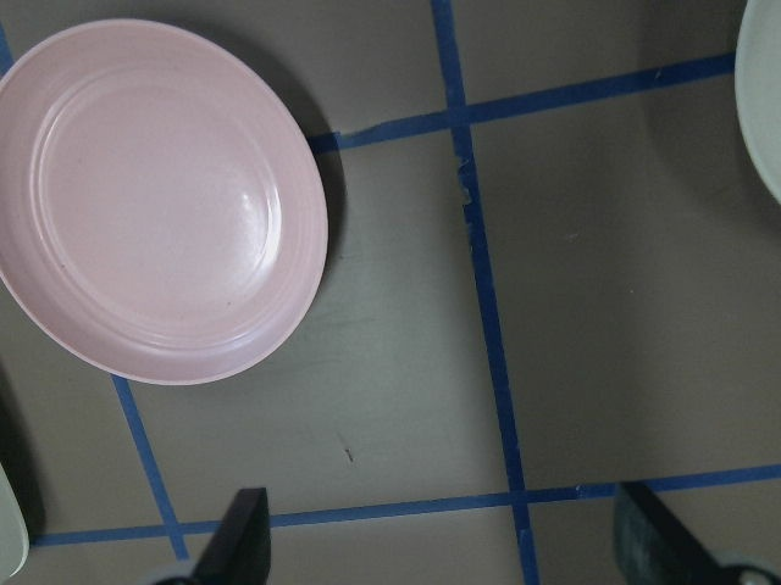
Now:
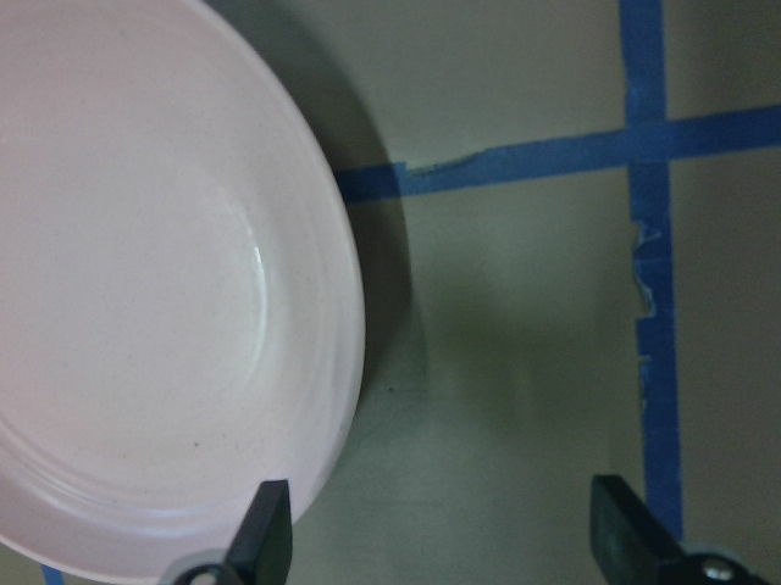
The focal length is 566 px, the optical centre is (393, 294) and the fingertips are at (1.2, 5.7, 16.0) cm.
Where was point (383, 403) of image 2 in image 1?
[338, 265]
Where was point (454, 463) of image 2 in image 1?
[378, 295]
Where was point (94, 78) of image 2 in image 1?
[157, 91]
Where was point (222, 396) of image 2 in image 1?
[243, 273]
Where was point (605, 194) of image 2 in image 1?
[441, 143]
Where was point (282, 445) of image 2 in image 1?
[281, 295]
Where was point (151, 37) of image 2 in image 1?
[193, 67]
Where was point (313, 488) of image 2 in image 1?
[302, 312]
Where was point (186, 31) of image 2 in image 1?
[214, 64]
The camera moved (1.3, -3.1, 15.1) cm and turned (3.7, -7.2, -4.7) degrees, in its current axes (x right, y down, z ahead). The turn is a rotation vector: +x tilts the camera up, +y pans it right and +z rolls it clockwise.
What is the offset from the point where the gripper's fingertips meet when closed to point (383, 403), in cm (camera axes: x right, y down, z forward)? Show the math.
Match in image 1: (338, 265)
Lens distortion: small
Without the rotation = (338, 265) rotated by (-3.7, 7.2, 4.7) degrees = (410, 300)
Disparity in y = 300 − 403 = -103 px
Pixels from centre = 300 − 294 = 6 px
Depth = (focal length × move down − pixels from centre × move ahead) ÷ disparity = (566 × (-3.1) − 6 × 15.1) ÷ (-103) = (-1754.6 − 90.6) ÷ (-103) = -1845.2 ÷ (-103) = 17.9 cm
Right of the camera = (x − centre x) × depth ÷ focal length = (383 − 393) × 17.9 ÷ 566 = -0.3 cm
Down from the camera = (y − centre y) × depth ÷ focal length = (403 − 294) × 17.9 ÷ 566 = 3.4 cm
Offset = (right, down, depth) − fingertips = (-0.3, 3.4, 17.9) − (1.2, 5.7, 16.0) = (-1.5, -2.3, 1.9) cm
Would closing now pinch that exact spot? no
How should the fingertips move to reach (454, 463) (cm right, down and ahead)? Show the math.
Match in image 1: (378, 295)
Lens distortion: small
Without the rotation = (378, 295) rotated by (-3.7, 7.2, 4.7) degrees = (448, 333)
Disparity in y = 333 − 463 = -130 px
Pixels from centre = 333 − 294 = 39 px
Depth = (focal length × move down − pixels from centre × move ahead) ÷ disparity = (566 × (-3.1) − 39 × 15.1) ÷ (-130) = (-1754.6 − 588.9) ÷ (-130) = -2343.5 ÷ (-130) = 18.0 cm
Right of the camera = (x − centre x) × depth ÷ focal length = (454 − 393) × 18.0 ÷ 566 = 1.9 cm
Down from the camera = (y − centre y) × depth ÷ focal length = (463 − 294) × 18.0 ÷ 566 = 5.4 cm
Offset = (right, down, depth) − fingertips = (1.9, 5.4, 18.0) − (1.2, 5.7, 16.0) = (0.7, -0.3, 2.0) cm
Would closing now pinch that exact spot? no
